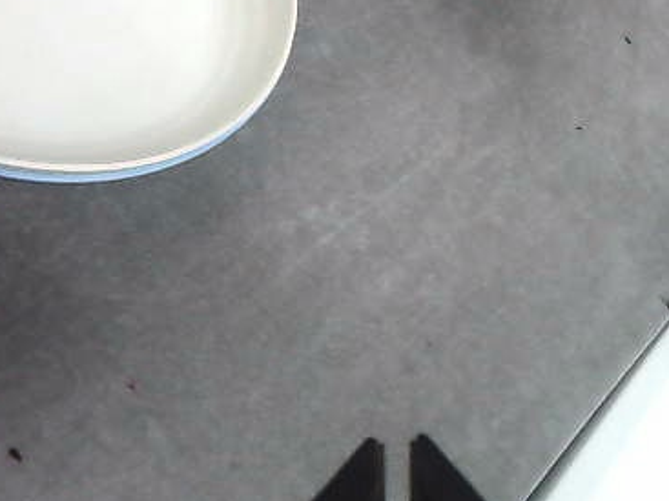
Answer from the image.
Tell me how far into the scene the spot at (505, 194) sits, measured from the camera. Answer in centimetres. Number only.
40.7

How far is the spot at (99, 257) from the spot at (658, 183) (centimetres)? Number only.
30.7

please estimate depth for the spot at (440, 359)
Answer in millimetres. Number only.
362

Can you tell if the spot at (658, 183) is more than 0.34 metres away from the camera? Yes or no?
yes

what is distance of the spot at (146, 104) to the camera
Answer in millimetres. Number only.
327

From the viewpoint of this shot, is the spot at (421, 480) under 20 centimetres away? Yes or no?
yes

